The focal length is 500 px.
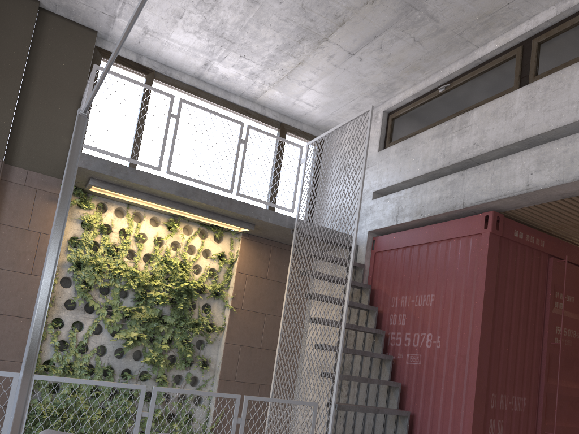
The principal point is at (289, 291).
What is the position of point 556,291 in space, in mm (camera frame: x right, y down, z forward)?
(3016, -4, 5598)

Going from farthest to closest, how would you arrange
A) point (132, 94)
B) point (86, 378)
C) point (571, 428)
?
point (132, 94) > point (86, 378) > point (571, 428)

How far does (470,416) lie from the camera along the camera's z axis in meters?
4.84

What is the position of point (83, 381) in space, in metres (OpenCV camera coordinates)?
(-1.67, 0.73, 4.03)

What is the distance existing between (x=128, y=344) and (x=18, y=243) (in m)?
1.73

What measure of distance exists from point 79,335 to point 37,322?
3.40m

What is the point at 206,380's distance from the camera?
22.5 ft

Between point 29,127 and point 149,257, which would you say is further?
point 149,257

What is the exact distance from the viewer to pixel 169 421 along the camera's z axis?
6.59 metres

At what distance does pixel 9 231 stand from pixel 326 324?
3.74m

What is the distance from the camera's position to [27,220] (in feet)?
18.8

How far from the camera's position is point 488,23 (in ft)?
16.9

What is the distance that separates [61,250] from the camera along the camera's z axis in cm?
603

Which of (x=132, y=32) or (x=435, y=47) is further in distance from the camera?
(x=132, y=32)

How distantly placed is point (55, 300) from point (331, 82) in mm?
4503

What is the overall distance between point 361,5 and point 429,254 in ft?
9.05

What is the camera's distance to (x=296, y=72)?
6.51 meters

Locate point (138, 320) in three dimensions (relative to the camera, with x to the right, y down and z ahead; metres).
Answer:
(-1.94, 0.37, 6.40)

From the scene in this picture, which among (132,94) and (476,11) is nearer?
(476,11)

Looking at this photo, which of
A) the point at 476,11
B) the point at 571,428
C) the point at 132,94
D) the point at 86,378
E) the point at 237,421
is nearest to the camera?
the point at 237,421

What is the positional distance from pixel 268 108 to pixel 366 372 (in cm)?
425

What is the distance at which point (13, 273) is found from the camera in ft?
18.5

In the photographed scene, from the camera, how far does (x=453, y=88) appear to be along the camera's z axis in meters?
5.93
